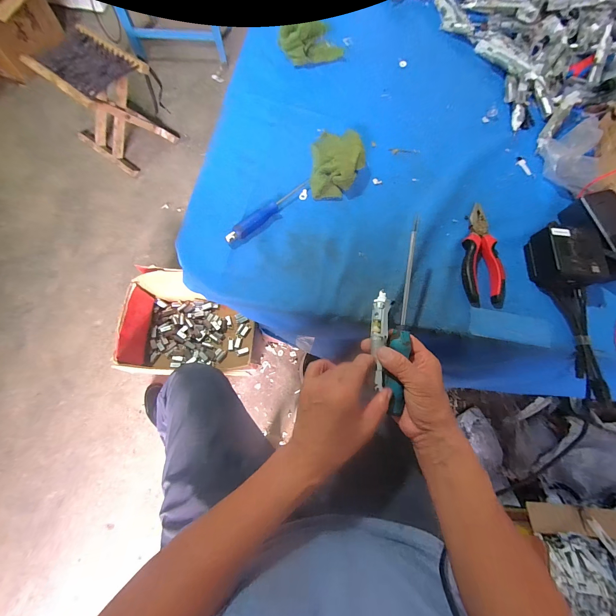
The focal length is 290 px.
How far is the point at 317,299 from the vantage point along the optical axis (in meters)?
0.392

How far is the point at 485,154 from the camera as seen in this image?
0.509 m

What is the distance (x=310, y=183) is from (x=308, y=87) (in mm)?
225

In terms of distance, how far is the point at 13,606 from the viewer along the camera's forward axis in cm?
72.6

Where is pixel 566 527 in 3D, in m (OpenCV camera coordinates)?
(0.617, 0.523, 0.684)

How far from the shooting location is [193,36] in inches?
58.58

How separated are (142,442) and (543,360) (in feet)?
3.403

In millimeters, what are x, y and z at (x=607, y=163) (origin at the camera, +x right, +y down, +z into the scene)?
(502, -242, 481)

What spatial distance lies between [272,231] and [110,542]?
3.217ft

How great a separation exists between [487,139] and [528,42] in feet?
0.923

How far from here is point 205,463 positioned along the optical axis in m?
0.407

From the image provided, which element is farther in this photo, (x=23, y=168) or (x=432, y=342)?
(x=23, y=168)

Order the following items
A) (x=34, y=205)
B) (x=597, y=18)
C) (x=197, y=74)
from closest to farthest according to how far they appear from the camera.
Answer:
1. (x=597, y=18)
2. (x=34, y=205)
3. (x=197, y=74)

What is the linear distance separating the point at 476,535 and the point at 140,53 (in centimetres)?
200.9

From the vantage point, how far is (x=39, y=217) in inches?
44.57

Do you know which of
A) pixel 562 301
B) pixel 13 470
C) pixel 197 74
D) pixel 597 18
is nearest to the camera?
pixel 562 301

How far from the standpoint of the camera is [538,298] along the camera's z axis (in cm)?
41.7

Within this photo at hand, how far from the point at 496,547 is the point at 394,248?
357 mm

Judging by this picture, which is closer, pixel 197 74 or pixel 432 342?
pixel 432 342

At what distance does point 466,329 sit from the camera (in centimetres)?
39.4

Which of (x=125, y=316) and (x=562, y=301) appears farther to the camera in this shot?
(x=125, y=316)

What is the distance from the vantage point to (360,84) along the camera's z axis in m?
0.545

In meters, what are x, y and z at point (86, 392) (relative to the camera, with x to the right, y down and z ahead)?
(-0.706, 0.270, 0.914)
